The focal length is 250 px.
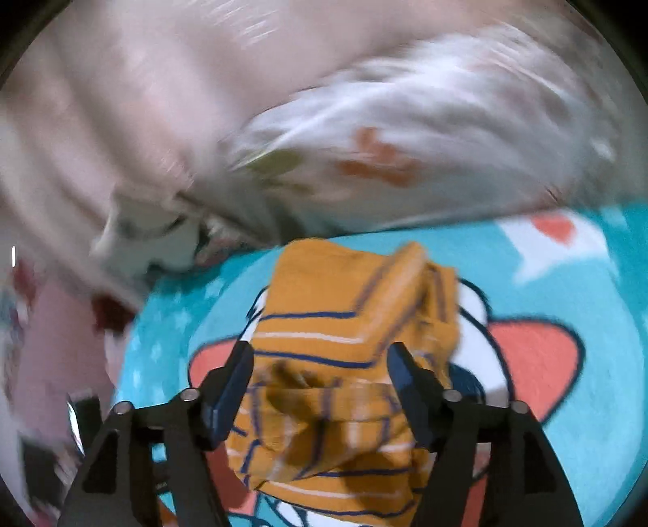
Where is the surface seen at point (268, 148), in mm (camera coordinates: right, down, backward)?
(-59, -146, -249)

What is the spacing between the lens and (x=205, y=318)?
42.2cm

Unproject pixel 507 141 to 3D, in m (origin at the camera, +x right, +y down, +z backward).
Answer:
(0.172, -0.126, -0.154)

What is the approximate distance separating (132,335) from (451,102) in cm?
83.6

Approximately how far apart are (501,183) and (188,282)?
60.7cm

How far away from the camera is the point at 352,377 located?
0.584 feet

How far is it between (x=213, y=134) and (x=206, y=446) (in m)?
0.35

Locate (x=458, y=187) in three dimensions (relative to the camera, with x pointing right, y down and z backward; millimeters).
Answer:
(144, -95, -218)

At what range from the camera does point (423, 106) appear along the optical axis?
167 millimetres

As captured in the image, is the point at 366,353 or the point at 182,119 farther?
the point at 182,119

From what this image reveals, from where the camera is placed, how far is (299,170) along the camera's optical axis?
26.0cm

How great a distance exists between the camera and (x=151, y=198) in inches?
12.32

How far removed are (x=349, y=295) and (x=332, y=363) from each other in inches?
2.62

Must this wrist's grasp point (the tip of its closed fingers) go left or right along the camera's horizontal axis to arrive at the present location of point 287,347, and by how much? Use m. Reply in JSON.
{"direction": "left", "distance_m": 0.032}

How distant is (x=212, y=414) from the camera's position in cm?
6.7

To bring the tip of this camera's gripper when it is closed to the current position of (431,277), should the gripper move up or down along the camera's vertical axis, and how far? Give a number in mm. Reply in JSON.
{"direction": "up", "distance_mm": 38}

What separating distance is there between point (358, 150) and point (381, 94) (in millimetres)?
62

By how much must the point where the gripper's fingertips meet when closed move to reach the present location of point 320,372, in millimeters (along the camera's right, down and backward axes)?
(-1, 40, -64)

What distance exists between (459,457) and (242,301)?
38.3 centimetres

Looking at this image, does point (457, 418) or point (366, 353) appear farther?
point (366, 353)

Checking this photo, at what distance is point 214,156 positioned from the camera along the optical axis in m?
0.31

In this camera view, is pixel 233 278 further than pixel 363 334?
Yes

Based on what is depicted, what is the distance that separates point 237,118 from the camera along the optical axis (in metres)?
0.25

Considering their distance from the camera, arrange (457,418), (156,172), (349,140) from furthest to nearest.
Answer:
(156,172), (349,140), (457,418)

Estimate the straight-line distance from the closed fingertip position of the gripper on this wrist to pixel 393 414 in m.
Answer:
0.07

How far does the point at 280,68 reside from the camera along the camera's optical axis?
0.19 meters

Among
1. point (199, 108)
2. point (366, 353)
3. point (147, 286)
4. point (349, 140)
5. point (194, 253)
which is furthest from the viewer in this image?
point (147, 286)
